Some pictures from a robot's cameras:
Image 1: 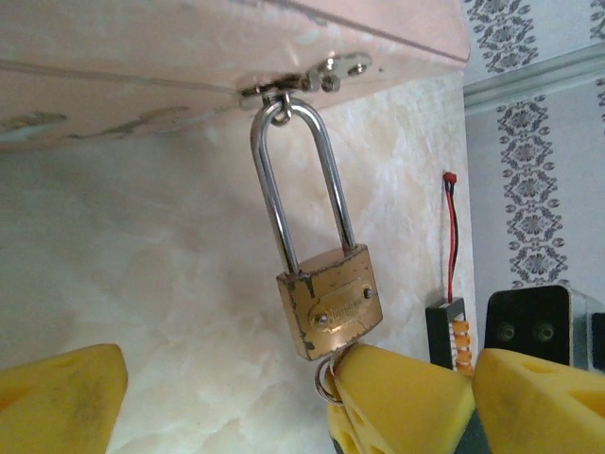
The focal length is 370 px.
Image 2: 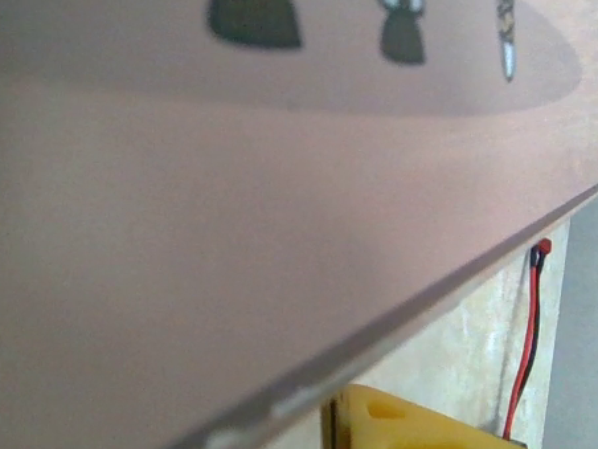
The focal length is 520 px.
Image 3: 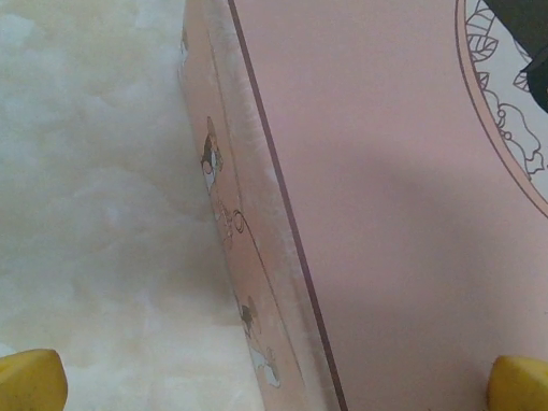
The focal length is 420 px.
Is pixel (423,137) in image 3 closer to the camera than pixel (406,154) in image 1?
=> Yes.
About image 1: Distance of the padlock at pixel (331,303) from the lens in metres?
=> 0.117 m.
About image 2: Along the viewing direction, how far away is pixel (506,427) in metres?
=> 0.347 m.
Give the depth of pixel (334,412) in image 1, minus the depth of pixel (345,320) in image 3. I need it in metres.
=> 0.041 m.
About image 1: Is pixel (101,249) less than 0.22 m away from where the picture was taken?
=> Yes.
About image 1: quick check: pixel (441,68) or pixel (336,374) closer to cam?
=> Pixel (336,374).
